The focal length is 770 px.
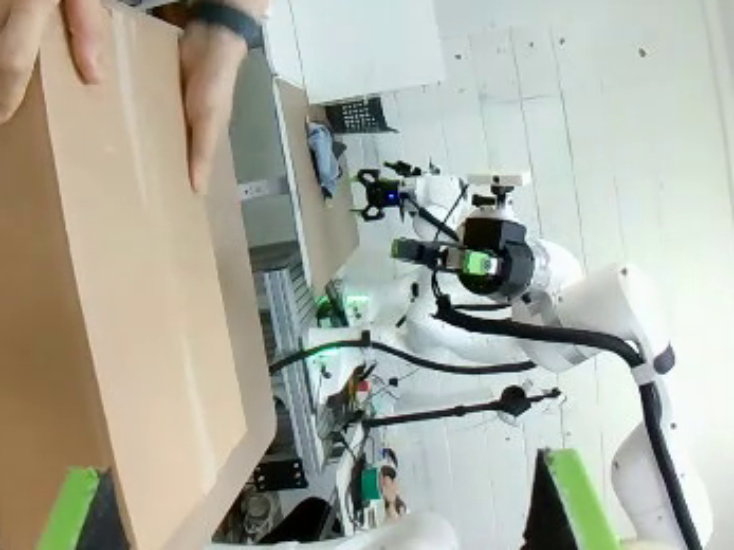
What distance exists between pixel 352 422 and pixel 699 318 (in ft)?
5.616

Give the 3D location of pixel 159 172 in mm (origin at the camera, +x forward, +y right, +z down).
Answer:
(531, -147, -73)

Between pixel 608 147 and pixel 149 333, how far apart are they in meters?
2.931

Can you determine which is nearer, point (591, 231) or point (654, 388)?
point (654, 388)

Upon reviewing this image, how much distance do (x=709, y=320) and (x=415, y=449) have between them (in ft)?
4.771

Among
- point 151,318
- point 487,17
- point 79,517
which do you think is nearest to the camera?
point 79,517

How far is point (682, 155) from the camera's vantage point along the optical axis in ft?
10.055

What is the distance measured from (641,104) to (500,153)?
0.647 m

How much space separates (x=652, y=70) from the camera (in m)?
3.015

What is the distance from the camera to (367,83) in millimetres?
2202

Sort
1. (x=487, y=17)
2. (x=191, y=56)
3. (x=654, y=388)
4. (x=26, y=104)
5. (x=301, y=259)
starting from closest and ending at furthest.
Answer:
1. (x=26, y=104)
2. (x=191, y=56)
3. (x=654, y=388)
4. (x=301, y=259)
5. (x=487, y=17)

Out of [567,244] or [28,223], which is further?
[567,244]

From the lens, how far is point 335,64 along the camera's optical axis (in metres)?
2.203

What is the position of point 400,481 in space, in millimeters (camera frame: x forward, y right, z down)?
(3542, 173, 970)

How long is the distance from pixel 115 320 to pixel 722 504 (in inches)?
141.46

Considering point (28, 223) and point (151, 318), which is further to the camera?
point (151, 318)

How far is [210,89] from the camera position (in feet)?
1.970

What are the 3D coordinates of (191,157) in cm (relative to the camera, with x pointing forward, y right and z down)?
(60.3, -14.1, -9.5)

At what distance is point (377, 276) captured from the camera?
9.364 ft

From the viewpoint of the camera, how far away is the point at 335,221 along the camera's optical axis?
2385mm

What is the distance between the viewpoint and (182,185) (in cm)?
57.6

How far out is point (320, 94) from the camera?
2226 millimetres

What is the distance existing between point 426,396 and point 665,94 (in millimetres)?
1618
